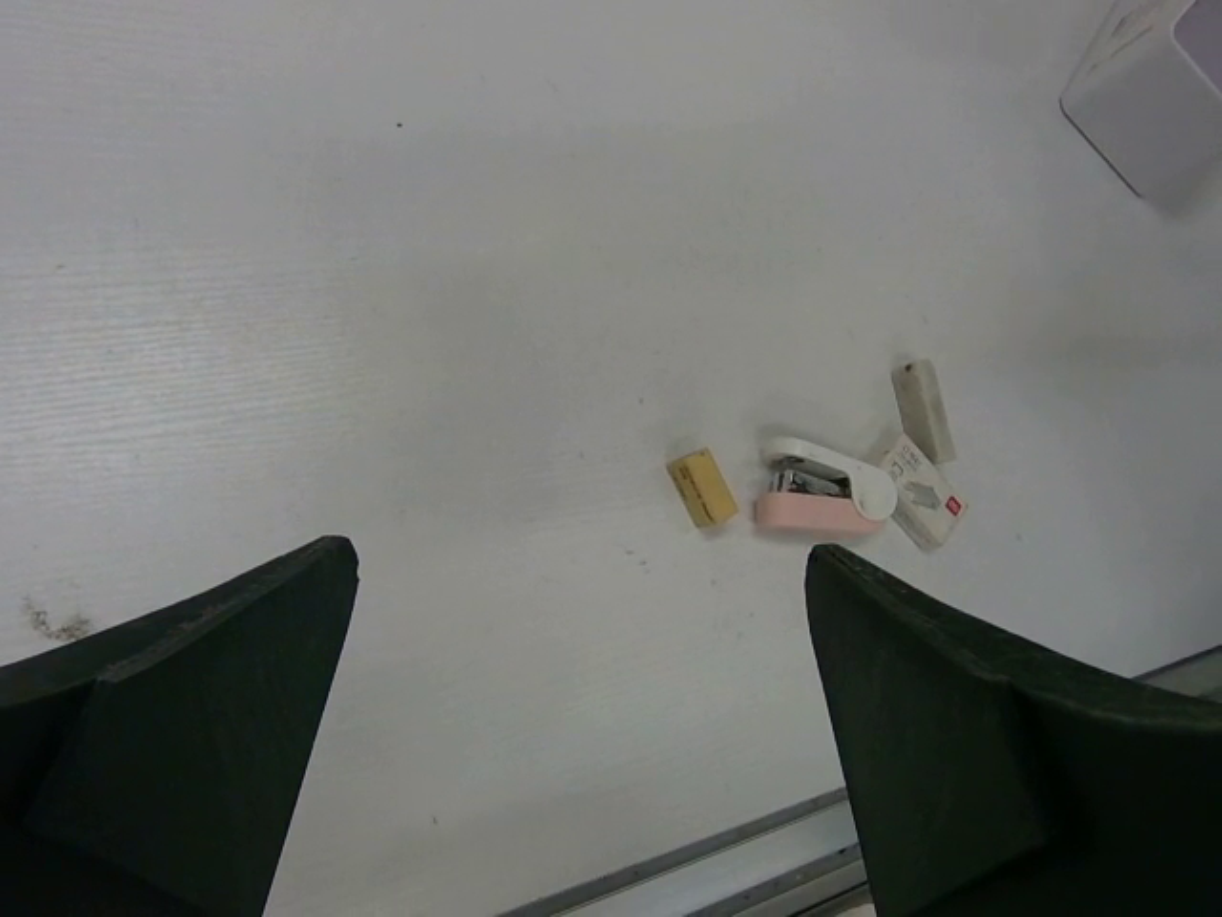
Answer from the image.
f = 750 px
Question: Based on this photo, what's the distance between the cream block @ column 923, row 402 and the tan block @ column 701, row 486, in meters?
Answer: 0.138

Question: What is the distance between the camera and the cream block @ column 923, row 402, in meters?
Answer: 0.377

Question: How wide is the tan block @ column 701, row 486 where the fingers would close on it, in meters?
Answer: 0.020

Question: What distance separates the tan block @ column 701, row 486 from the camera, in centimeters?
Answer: 32.4

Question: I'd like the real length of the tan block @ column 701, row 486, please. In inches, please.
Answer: 1.3

